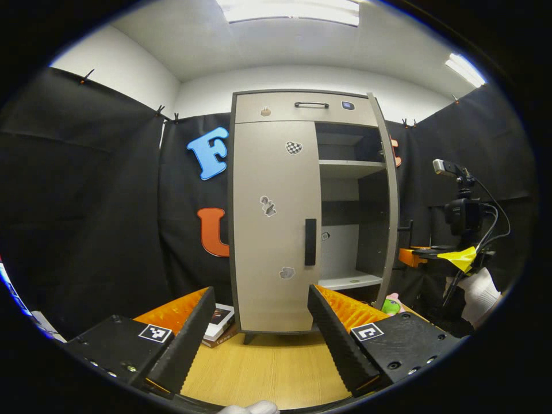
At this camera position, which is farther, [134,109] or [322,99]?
[134,109]

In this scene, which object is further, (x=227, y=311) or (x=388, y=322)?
(x=227, y=311)

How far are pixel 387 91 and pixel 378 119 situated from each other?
57.76 inches

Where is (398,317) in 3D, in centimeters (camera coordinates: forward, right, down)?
(6.8, 7.3, 7.2)

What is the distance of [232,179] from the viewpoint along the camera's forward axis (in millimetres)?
491

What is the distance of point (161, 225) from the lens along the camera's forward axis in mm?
889

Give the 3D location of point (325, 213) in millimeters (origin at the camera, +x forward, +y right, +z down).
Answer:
(783, 220, 33)

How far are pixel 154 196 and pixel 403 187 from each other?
4.588 feet

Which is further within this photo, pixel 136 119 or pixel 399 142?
pixel 399 142

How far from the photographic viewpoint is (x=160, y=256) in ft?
2.677

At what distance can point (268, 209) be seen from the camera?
49.5 centimetres

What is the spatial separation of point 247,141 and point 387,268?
629 mm

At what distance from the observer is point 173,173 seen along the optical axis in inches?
36.43

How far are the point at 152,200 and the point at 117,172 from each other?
27.6cm

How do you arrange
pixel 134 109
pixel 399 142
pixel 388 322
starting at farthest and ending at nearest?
pixel 399 142 → pixel 134 109 → pixel 388 322

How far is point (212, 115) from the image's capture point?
998 millimetres

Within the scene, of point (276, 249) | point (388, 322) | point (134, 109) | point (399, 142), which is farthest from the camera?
point (399, 142)

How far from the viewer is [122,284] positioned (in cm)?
54.9

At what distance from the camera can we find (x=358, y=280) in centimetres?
56.1

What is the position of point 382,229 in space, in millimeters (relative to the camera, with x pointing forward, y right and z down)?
(553, 372, 86)

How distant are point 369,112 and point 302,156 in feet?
1.118

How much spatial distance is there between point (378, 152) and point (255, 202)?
46.1cm

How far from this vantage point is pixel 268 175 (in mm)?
496
